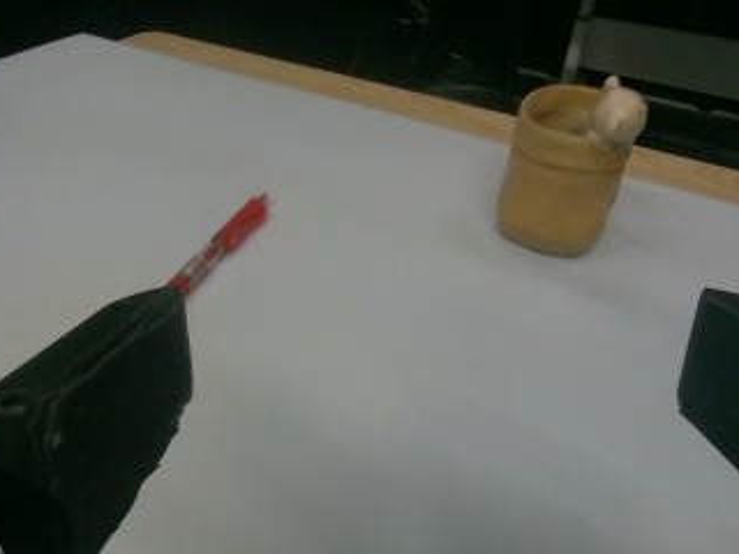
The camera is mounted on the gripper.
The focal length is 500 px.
Q: Measure the width of the tan cup at (562, 178) from the image. Report lengths in millimetres. Reply in plain English.
A: 61 mm wide.
Q: Give me the range from the camera to the red pen at (248, 218). Report lengths in millimetres. Reply in plain English.
A: It's about 327 mm away.
Q: In the real world, how long is the tan cup at (562, 178)? Report lengths in millimetres. Reply in plain English.
A: It's about 110 mm long.
